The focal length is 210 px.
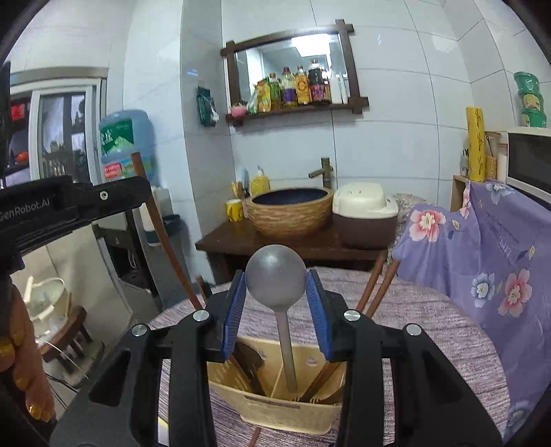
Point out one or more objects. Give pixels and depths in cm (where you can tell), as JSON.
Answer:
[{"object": "caddy", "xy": [275, 413]}, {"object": "metal spoon", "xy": [275, 276], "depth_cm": 11.8}, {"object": "dark utensil", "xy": [248, 360], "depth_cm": 20.9}]

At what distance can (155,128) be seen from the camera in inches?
33.21

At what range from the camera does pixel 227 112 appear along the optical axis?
43.92 inches

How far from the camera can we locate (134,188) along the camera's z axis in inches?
4.22

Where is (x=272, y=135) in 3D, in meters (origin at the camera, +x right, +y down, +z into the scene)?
(-0.017, -0.481, 1.105)

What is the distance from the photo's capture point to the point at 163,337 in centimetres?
6.8

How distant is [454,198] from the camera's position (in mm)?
863

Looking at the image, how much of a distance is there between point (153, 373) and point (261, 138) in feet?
3.947

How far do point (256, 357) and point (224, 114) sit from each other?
1215mm

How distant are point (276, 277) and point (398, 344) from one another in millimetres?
75

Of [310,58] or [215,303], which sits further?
[310,58]

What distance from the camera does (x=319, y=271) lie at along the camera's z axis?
586 mm

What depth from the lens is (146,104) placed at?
814 mm

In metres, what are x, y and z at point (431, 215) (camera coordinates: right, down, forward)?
(0.535, -0.022, 0.586)

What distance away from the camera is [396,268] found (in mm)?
164

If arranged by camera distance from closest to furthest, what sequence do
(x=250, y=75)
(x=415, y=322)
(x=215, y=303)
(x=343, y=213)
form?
(x=215, y=303) < (x=415, y=322) < (x=343, y=213) < (x=250, y=75)

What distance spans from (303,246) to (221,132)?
79.0 cm

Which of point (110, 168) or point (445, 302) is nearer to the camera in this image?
point (445, 302)
